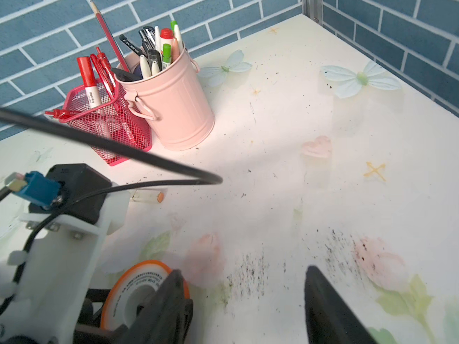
> Suppose someone pokes the labelled spool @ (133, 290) so it slides left in the picture; does it go toward the centre or away from the centre of the frame?
away from the centre
> With x growing to the right, is centre_x minus the labelled spool's x less than zero?
no
